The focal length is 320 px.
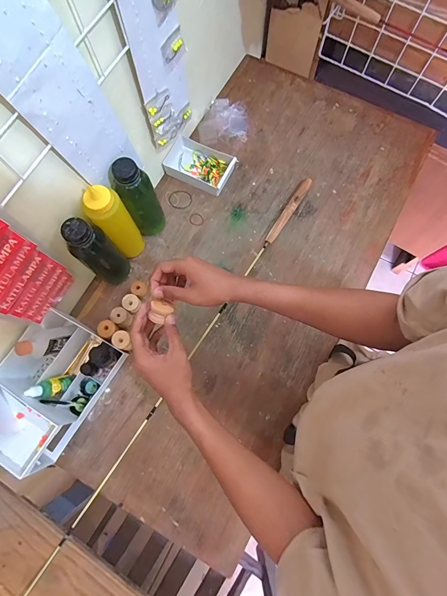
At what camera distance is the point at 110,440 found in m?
0.583

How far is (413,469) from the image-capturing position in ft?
0.765

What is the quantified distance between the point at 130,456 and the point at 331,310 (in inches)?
17.10

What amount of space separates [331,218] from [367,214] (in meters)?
0.081

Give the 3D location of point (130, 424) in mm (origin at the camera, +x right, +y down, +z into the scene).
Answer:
(-170, 232, 590)

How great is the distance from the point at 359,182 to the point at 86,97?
561mm

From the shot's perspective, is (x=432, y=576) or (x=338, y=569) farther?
(x=338, y=569)

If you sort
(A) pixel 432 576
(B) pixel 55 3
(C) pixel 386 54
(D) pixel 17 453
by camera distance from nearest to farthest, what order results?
(A) pixel 432 576 → (B) pixel 55 3 → (D) pixel 17 453 → (C) pixel 386 54

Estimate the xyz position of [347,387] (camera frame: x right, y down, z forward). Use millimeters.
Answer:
(137, 100, 358)

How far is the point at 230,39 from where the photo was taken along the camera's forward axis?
0.687 meters

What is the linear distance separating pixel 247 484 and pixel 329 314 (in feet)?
0.764

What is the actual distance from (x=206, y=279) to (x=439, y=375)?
0.946 feet

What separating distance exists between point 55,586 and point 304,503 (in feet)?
1.264

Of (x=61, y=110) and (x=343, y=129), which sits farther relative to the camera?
(x=343, y=129)

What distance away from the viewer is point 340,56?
0.763 meters

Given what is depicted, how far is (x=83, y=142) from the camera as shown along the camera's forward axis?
0.447 m

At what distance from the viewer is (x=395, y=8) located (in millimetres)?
627

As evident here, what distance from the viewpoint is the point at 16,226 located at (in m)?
0.398

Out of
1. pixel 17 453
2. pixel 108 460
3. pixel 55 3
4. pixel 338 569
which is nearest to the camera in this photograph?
pixel 338 569

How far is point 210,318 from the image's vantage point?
64.3 cm

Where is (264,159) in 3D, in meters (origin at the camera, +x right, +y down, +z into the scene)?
(0.092, -0.311, 0.726)

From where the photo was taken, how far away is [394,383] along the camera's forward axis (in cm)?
30.0

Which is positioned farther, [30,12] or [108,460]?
[108,460]
